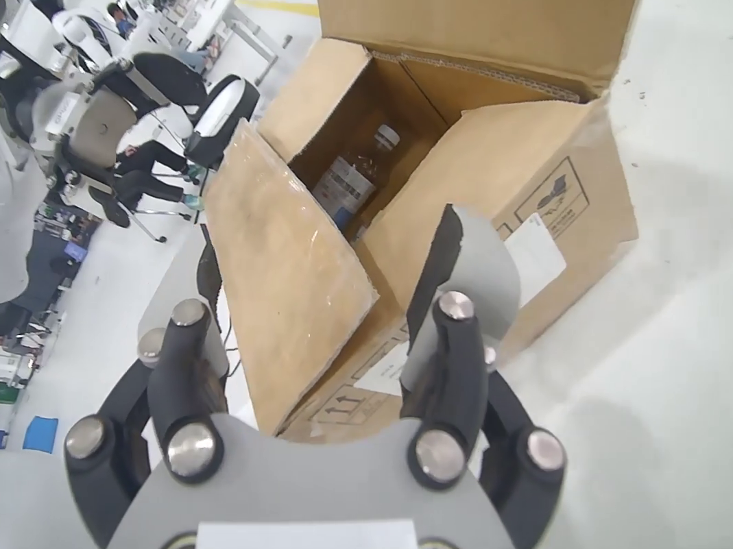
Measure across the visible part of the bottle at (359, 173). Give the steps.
Actual size ≈ 5.8 cm
Edges: (340, 156), (377, 189)
Size in pixels = √((377 - 340)² + (189 - 156)²) = 50 px
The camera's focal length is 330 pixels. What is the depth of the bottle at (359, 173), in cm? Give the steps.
Distance = focal length · actual size / size in pixels = 330 · 5.8 / 50 = 38.3 cm
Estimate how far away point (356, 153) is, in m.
0.390
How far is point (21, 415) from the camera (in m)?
3.967
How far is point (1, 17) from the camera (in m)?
0.198
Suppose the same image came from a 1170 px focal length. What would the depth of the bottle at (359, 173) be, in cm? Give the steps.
Distance = focal length · actual size / size in pixels = 1170 · 5.8 / 50 = 135.7 cm
